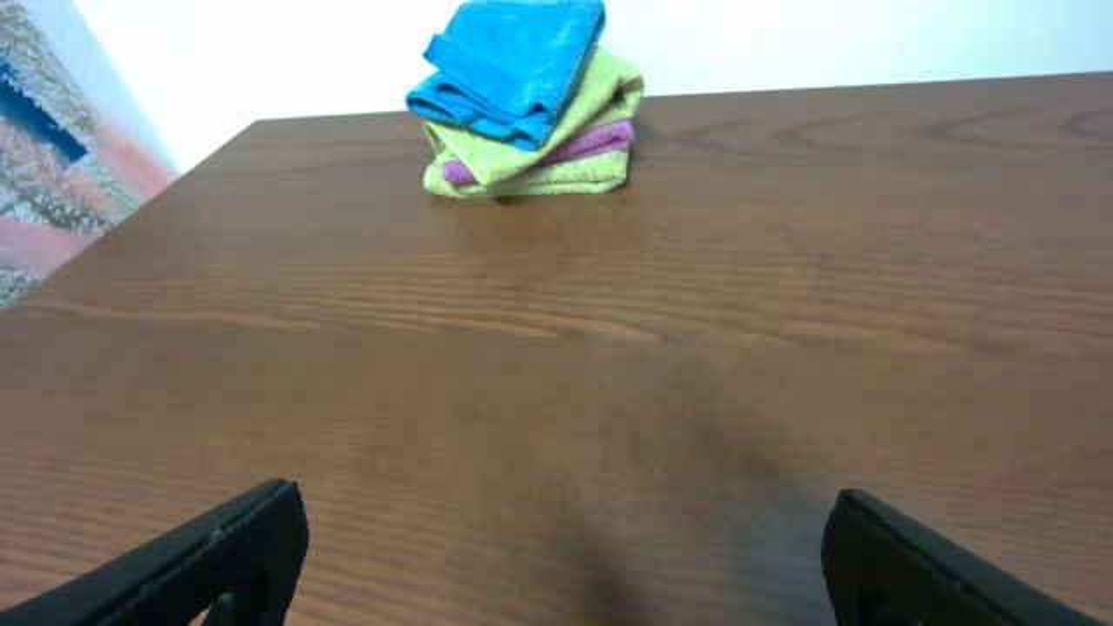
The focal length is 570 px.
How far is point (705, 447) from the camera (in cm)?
26.7
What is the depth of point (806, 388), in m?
0.284
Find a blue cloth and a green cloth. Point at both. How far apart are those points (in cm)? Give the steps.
Blue cloth: pixel (512, 51), depth: about 44.3 cm
Green cloth: pixel (593, 174), depth: about 44.1 cm
Difference across the image: about 11.7 cm
Depth difference = 44.3 - 44.1 = 0.2 cm
Distance = sqrt(difference across the image^2 + depth difference^2) = sqrt(11.7^2 + 0.2^2) = 11.7 cm
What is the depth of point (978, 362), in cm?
28.2
